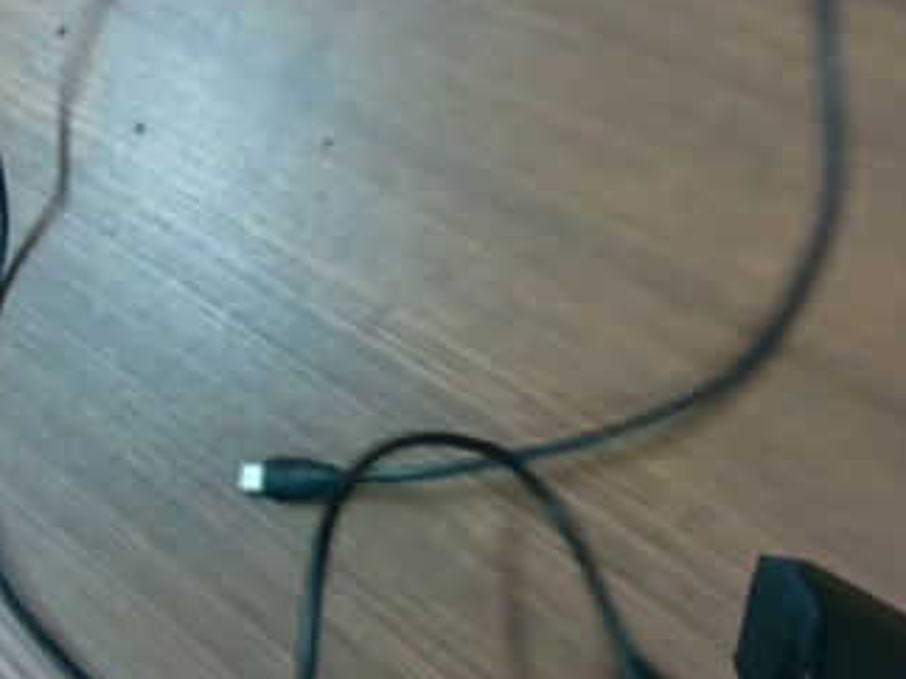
The approach depth from the fingertips to the small connector @ x=293, y=481 is about 12.7 cm.
Taken left-right from the claw, the small connector @ x=293, y=481 is located 0.9 cm left.
